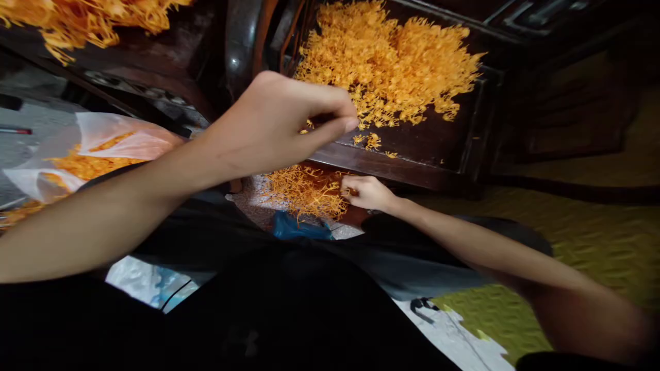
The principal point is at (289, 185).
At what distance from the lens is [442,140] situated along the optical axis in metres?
0.428

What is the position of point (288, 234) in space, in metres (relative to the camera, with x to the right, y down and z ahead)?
(-0.002, 0.212, 0.530)

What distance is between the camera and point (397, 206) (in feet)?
1.018

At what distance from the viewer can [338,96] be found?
112 mm

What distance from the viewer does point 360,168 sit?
39.4cm

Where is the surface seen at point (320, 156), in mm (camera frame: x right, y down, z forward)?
(76, -91, 390)

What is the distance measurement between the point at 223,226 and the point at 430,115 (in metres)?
0.611

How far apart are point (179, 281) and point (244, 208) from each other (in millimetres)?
354

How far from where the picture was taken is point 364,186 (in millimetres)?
313

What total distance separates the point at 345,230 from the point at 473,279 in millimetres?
442

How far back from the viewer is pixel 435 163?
421mm

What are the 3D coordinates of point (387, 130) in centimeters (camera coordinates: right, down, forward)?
(24.8, -18.4, 40.6)

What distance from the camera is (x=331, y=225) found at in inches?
28.16

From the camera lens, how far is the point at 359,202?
1.094 feet

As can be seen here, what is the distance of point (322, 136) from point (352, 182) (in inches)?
8.88

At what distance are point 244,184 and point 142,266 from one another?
43.1cm

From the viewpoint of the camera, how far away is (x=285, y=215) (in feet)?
2.068
